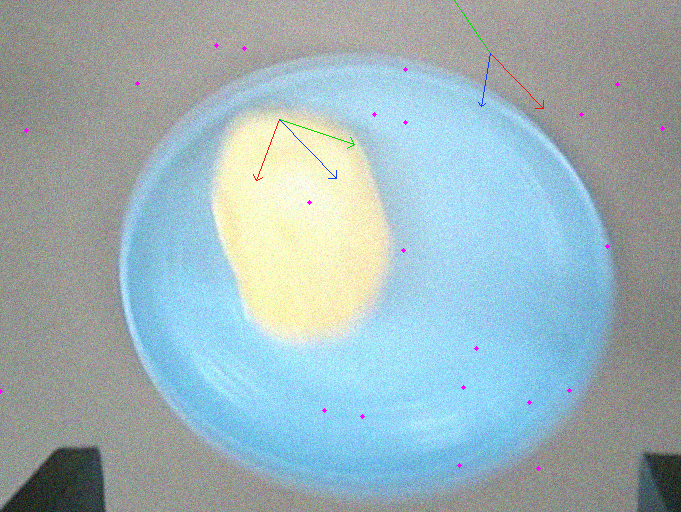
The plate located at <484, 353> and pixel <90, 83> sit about 197 mm from each other.
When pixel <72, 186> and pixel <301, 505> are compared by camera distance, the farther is pixel <301, 505>.
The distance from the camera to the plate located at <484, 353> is 395 mm.
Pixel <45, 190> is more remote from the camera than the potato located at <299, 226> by 64 mm.
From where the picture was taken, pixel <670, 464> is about 139 mm away.
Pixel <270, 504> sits 446 mm from the camera.
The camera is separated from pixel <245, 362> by 410 mm.
